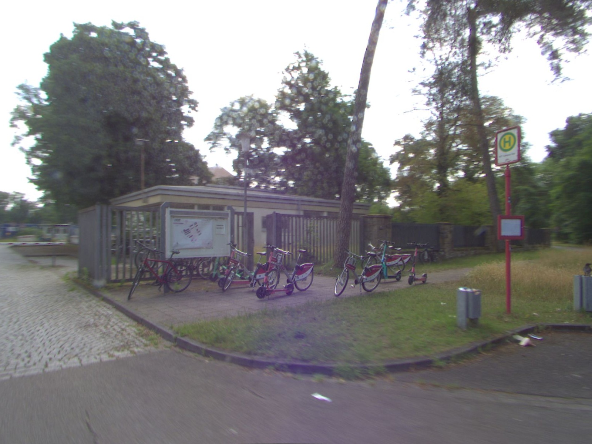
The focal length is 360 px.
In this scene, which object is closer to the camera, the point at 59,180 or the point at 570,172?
the point at 59,180

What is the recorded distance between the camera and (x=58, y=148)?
23840 millimetres

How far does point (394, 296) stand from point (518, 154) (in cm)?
393

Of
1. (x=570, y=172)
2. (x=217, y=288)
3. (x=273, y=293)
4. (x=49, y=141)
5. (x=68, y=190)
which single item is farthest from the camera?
(x=570, y=172)

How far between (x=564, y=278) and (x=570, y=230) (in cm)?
5558

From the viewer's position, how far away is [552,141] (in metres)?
65.0

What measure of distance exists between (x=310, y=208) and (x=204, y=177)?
1255 cm

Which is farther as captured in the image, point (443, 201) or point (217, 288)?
point (443, 201)

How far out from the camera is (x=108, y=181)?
30515 millimetres

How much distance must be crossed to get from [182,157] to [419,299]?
24.9 metres

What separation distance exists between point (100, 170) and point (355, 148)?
71.3 ft

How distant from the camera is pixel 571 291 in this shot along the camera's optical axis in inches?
349

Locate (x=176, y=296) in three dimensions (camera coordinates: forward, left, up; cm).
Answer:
(847, 284, -170)

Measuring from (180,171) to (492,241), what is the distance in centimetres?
2475

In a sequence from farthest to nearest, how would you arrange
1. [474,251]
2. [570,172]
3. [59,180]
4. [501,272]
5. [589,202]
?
[570,172]
[589,202]
[59,180]
[474,251]
[501,272]

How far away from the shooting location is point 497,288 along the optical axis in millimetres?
9724

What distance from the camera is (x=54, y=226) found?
6315 cm

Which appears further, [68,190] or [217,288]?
[68,190]

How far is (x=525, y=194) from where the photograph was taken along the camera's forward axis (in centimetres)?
7828

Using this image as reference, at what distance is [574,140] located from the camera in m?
55.9

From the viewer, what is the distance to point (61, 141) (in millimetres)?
24976

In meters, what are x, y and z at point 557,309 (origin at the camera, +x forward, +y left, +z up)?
(7.24, -5.08, -1.63)

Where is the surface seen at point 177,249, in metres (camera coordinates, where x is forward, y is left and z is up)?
(9.33, 3.10, -0.68)
